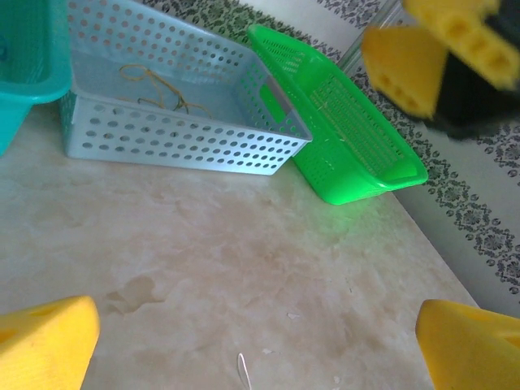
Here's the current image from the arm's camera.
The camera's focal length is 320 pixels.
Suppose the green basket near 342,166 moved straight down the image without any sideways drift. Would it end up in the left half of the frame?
no

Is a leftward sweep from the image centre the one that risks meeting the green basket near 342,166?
no

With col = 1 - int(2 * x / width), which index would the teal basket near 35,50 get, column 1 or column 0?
column 1

